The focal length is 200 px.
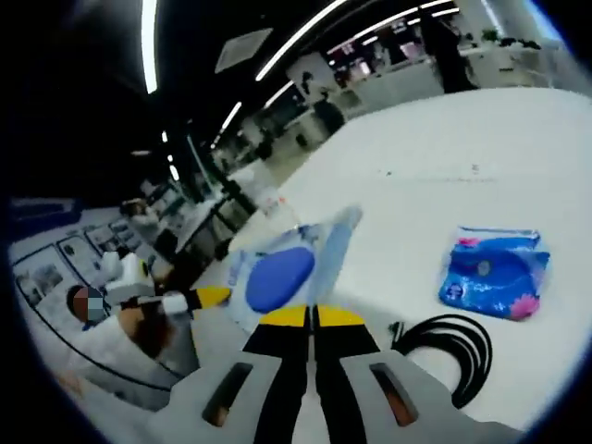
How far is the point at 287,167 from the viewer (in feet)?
14.578

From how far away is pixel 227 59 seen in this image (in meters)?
2.291

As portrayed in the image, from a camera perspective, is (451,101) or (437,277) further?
(451,101)

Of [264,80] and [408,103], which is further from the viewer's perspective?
[264,80]

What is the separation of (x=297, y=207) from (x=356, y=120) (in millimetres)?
687

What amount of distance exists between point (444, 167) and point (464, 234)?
17.2 cm

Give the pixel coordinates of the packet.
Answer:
(282,267)

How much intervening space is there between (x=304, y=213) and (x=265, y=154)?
16.867 feet

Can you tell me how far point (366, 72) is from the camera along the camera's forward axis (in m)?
2.697

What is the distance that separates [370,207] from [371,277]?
0.511 feet

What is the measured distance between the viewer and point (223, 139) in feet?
16.107

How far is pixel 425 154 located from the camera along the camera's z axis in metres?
0.374

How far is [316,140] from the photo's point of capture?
169.49 inches

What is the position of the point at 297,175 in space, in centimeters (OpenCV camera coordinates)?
(-3.9, -17.0, 80.2)

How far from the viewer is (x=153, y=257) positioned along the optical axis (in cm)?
284.2

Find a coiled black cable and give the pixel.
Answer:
(450, 357)

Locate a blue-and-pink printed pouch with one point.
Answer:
[493,270]

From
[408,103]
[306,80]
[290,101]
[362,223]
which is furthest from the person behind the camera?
[290,101]

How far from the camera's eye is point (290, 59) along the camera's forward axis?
3719 millimetres

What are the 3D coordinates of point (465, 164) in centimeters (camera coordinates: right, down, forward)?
(30.4, -9.9, 27.4)
